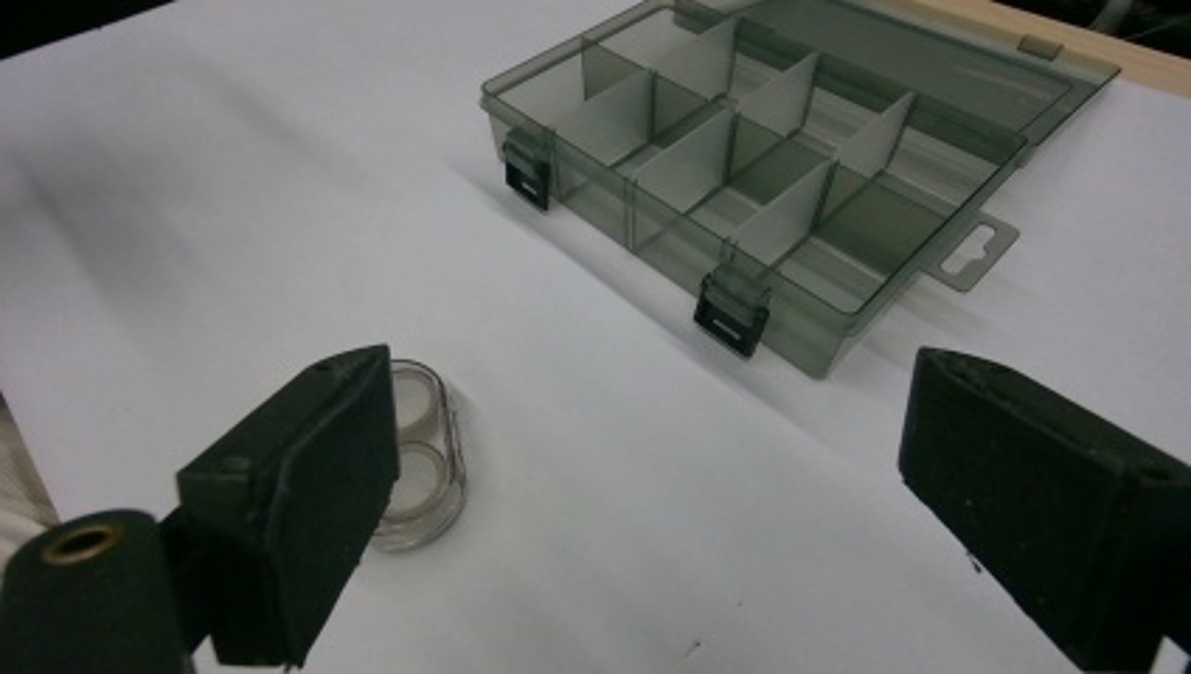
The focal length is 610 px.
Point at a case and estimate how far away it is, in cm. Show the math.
Position in the image: (414, 450)
Edges: (415, 548), (435, 370)
Size in pixels = √((435 - 415)² + (548 - 370)²) = 179 px
Real size ≈ 5.9 cm
Distance = focal length · real size / size in pixels = 610 · 5.9 / 179 = 20.1 cm
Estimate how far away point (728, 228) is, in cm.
27.5
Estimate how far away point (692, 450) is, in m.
0.211
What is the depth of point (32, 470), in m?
0.217
